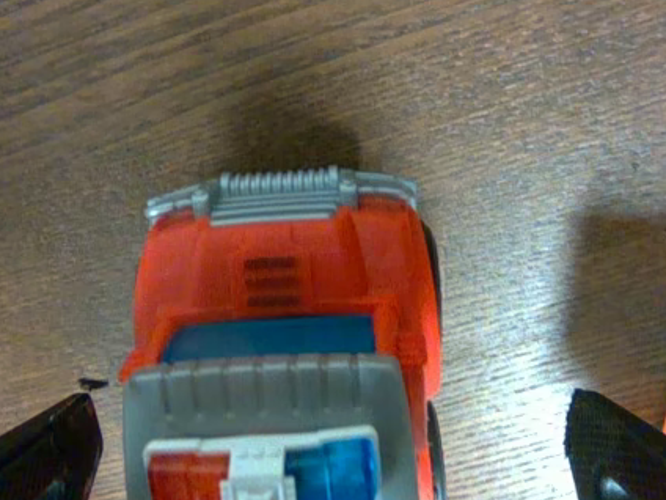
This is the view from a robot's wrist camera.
- the surface at x=643, y=359 distance from viewpoint: 14 centimetres
- the surface at x=591, y=357 vs the surface at x=393, y=260 farther: The surface at x=591, y=357
- the surface at x=559, y=257 depth (from camera): 13 centimetres
- measured depth of the surface at x=503, y=453: 14 centimetres
